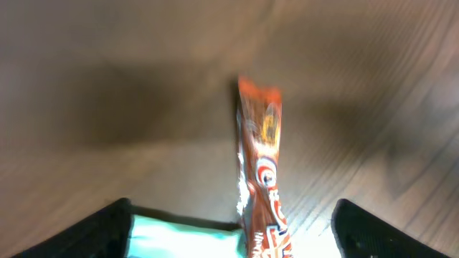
How far left or right of the fingertips is the chocolate bar located at (262, 172)? Give it in millimeters. Answer: It's 34 mm to the right.
how far forward along the tool axis is the chocolate bar located at (262, 172) relative to the finger tips
Give it in millimeters. Answer: 135 mm forward.
